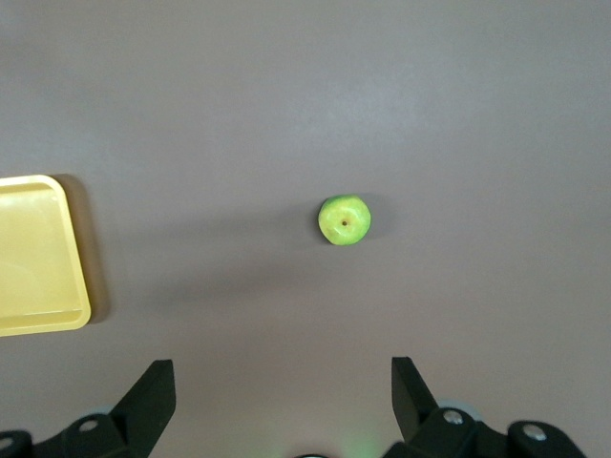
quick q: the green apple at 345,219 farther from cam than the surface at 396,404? Yes
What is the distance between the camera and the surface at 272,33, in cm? 55.6
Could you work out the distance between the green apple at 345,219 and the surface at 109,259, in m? 0.410
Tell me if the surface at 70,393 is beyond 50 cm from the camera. Yes
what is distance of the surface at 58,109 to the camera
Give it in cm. 58.3
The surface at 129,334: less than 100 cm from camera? Yes
